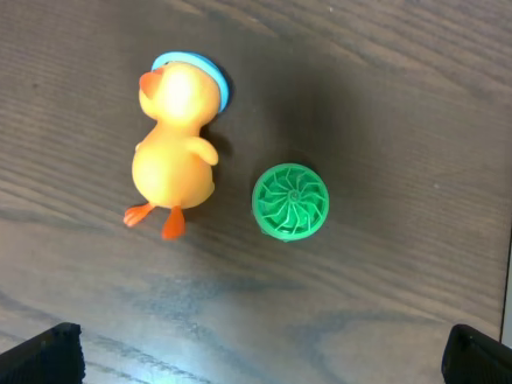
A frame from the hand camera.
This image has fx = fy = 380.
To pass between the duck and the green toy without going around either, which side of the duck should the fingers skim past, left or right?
Right.
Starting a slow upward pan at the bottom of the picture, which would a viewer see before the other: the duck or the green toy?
The green toy.
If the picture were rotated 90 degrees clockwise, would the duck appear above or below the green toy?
Above.
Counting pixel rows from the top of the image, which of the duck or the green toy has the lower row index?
The duck.
